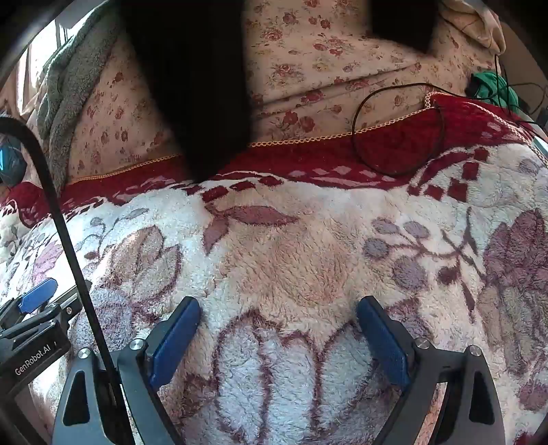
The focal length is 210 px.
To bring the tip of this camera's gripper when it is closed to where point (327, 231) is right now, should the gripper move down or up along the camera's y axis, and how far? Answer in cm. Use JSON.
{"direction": "up", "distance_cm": 4.5}

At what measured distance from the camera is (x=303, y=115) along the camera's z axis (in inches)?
10.58

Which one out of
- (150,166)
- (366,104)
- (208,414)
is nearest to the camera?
(208,414)

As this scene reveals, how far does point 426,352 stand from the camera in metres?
0.054

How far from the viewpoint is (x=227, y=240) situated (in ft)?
0.487

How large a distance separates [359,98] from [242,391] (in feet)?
1.189

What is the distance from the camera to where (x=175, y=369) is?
7.0cm

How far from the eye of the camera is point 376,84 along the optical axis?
0.232 metres

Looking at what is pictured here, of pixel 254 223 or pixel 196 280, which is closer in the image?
pixel 196 280

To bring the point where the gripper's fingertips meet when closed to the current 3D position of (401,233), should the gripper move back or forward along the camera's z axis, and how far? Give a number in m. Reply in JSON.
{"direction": "forward", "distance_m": 0.021}

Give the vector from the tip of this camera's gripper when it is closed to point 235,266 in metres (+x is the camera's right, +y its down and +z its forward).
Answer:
(-0.027, -0.021, 0.002)

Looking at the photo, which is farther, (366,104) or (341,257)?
(366,104)

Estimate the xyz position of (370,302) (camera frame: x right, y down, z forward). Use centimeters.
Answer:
(4.8, 3.0, 9.6)

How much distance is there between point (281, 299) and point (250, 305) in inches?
0.68

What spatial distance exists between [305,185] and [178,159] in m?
0.217

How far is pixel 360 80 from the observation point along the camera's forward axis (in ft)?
0.767

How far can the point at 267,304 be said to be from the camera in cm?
11.3

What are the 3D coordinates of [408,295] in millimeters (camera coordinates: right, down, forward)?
(82, 32, 109)

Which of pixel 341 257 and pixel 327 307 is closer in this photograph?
pixel 327 307

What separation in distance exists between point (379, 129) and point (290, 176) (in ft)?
0.554

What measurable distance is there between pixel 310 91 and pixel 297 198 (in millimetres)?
198

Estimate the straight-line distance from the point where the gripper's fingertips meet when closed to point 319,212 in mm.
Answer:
80

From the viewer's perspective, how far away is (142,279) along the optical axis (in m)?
0.124

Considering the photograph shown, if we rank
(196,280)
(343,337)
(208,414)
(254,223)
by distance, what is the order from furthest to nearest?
(254,223), (196,280), (343,337), (208,414)

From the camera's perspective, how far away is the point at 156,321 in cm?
10.3

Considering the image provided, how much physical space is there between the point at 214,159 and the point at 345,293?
0.785 feet

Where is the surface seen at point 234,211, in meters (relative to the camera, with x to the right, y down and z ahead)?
(-0.035, -0.027, 0.176)
